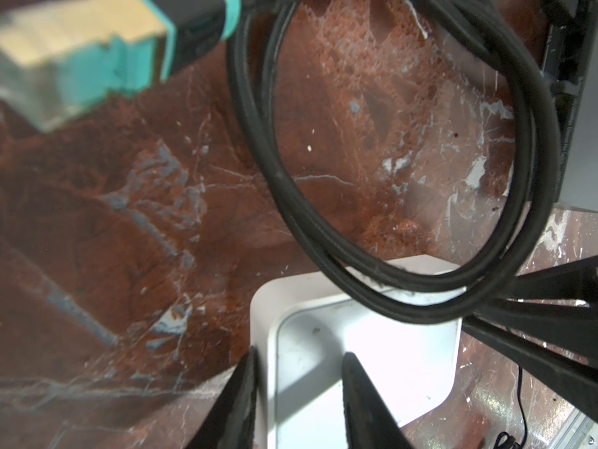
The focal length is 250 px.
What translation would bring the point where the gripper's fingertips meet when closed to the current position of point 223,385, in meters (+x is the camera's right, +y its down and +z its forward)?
(-0.030, 0.009, 0.006)

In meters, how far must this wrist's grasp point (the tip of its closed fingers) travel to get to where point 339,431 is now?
0.03

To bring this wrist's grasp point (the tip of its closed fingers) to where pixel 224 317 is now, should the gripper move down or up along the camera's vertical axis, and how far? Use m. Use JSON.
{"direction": "up", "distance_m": 0.017}

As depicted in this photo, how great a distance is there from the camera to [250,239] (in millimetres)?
96

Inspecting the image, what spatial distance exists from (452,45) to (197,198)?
5.55 inches

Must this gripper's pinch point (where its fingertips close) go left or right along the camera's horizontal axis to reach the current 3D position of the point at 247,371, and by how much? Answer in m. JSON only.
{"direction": "left", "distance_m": 0.017}

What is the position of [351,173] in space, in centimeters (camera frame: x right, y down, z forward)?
(2.3, -2.1, 11.1)

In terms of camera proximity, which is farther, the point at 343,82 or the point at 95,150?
the point at 343,82

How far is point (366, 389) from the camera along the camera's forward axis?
0.07 m

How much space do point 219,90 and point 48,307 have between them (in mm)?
79

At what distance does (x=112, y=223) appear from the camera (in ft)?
0.25

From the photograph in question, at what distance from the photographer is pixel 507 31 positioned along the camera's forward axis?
0.11 metres

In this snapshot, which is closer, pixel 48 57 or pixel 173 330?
pixel 48 57

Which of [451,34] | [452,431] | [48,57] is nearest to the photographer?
[48,57]

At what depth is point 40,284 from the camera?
72 millimetres

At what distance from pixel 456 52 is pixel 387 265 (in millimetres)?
119

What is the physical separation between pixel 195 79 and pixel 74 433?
0.367 feet

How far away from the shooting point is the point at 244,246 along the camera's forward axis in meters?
0.10

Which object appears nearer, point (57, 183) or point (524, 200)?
point (57, 183)

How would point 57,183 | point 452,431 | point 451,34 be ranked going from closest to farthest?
point 57,183, point 451,34, point 452,431

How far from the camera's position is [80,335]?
0.255 feet

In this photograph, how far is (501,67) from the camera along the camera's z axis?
12.2 centimetres

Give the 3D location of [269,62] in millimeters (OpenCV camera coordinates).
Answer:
(-9, -47, 78)

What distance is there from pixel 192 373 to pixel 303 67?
11.5 centimetres

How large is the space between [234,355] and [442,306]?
0.259ft

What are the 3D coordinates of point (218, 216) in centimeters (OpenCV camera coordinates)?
(-2.8, -0.3, 9.0)

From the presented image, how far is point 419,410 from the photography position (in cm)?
12.0
